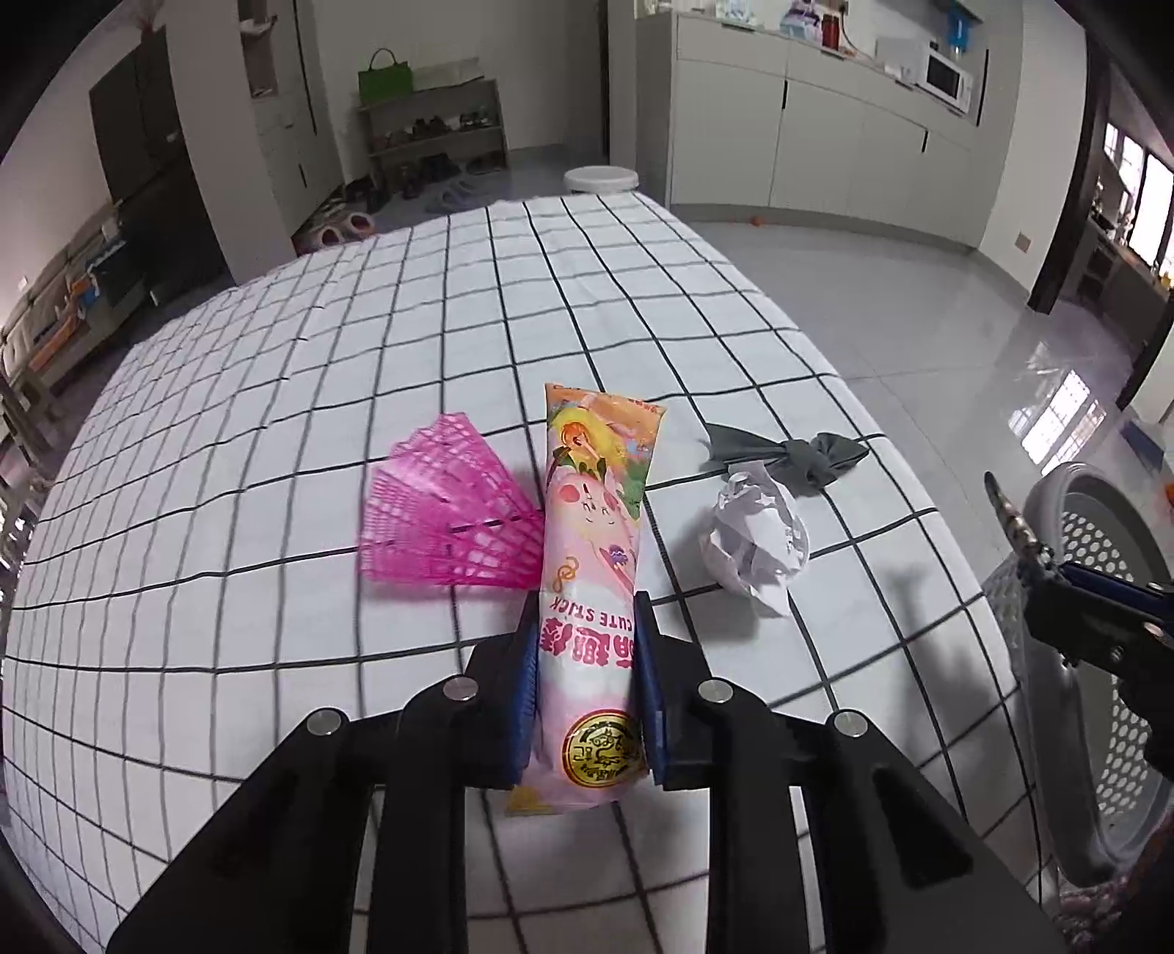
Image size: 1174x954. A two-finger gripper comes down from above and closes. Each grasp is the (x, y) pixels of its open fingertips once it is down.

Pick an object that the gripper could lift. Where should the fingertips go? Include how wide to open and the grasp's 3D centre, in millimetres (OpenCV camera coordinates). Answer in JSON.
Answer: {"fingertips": [[652, 618], [822, 508]], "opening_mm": 81, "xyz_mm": [56, 23, 148]}

